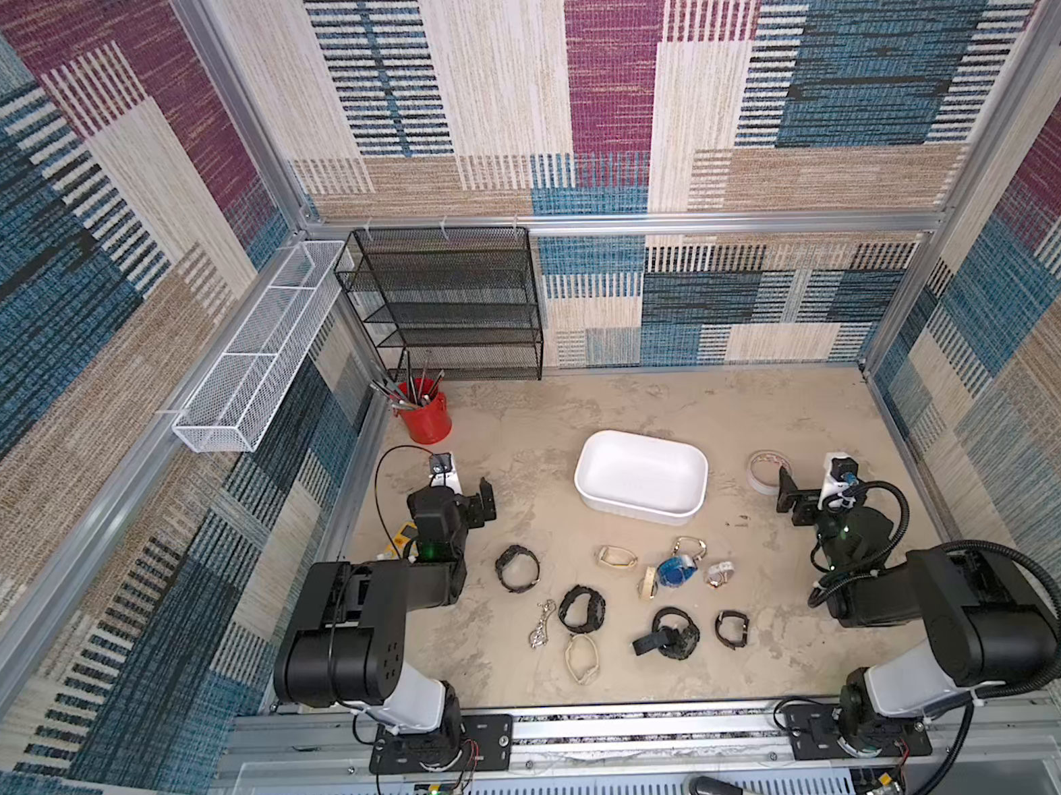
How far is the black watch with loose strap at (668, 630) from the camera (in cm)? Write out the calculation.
Endpoints: (664, 654), (671, 605)
Real size ≈ 8.1 cm
Size in the image = √((671 − 664)² + (654 − 605)²) = 49 px
Focal length ≈ 510 px
Distance from the camera = focal length × real size / size in the image = 510 × 8.1 / 49 = 84.3 cm
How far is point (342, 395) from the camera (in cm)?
110.8
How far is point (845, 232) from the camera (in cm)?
100.9
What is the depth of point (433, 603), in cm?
65.0
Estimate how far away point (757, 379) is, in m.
1.22
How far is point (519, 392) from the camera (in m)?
1.20
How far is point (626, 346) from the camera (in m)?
1.23
